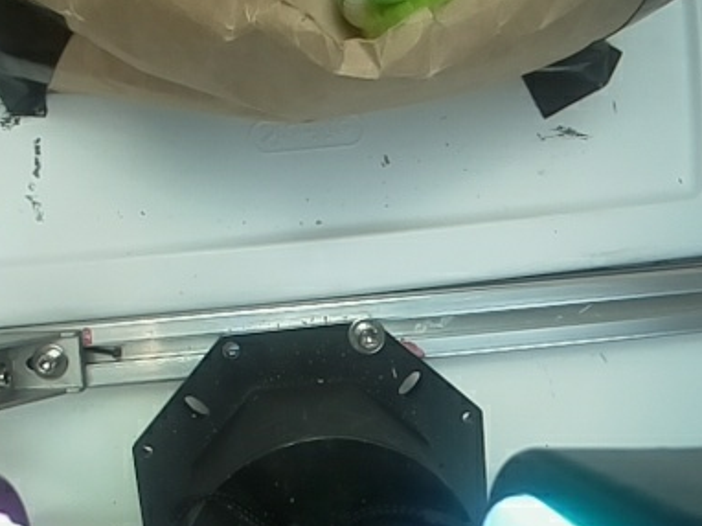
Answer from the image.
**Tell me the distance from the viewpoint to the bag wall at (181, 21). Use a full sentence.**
From the lens, the bag wall at (181, 21) is about 0.135 metres away.

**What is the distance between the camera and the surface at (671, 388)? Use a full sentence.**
From where the picture was taken, the surface at (671, 388) is about 0.296 metres away.

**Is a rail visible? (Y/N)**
Y

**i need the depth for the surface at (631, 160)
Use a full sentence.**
The image puts the surface at (631, 160) at a depth of 0.298 metres.

